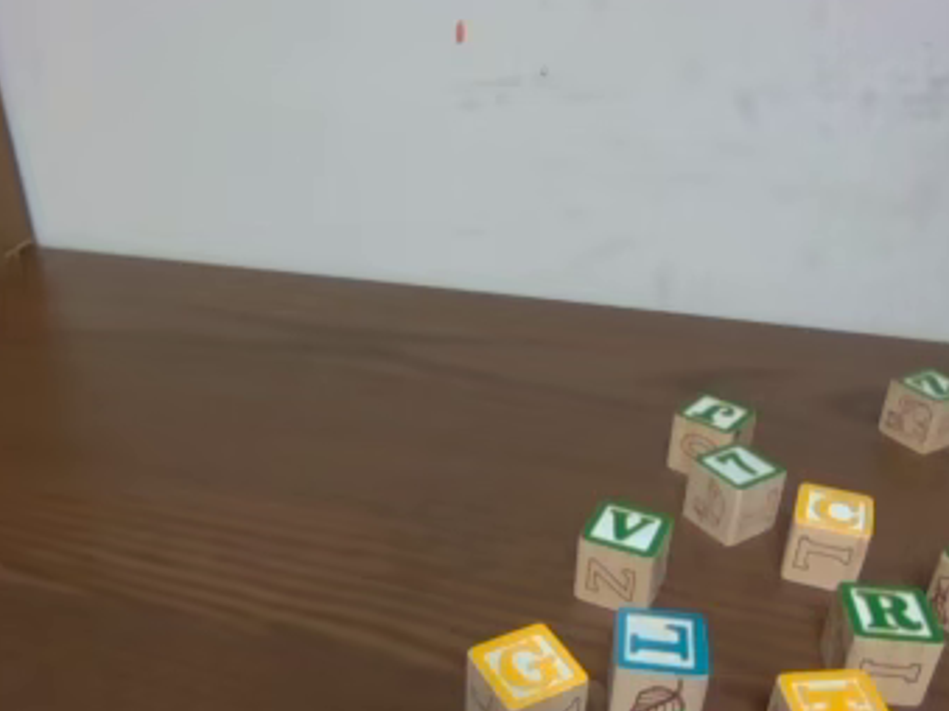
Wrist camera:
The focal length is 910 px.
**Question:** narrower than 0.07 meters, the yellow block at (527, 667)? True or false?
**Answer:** True

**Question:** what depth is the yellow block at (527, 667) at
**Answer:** 0.293 meters

